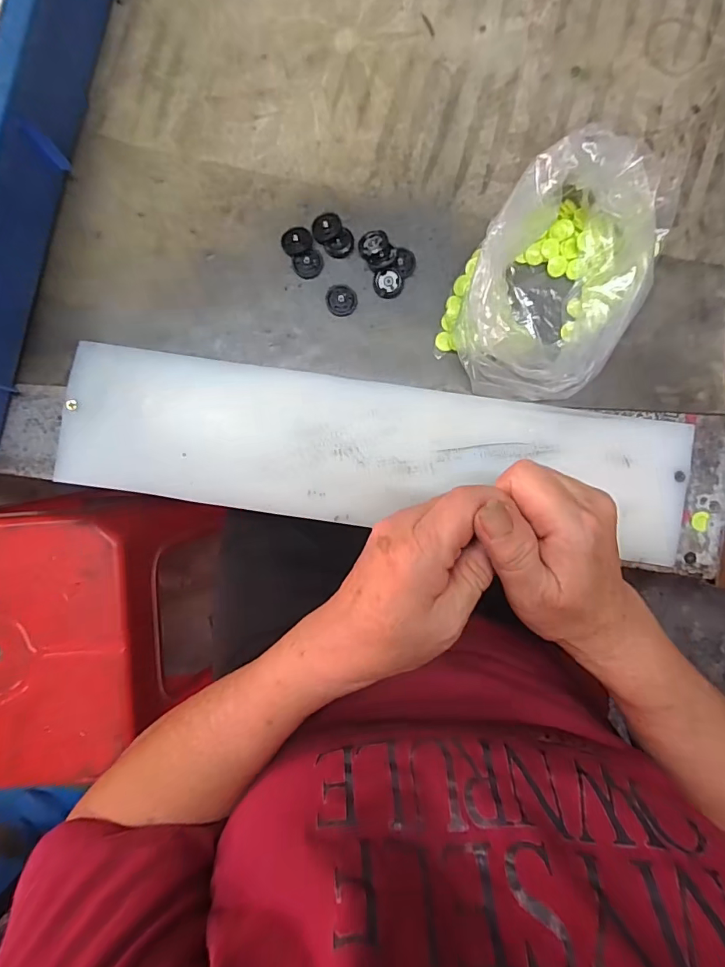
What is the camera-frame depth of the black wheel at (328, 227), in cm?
30.5
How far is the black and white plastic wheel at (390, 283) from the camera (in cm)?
30.6
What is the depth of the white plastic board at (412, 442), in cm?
30.0
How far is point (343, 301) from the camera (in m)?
0.302
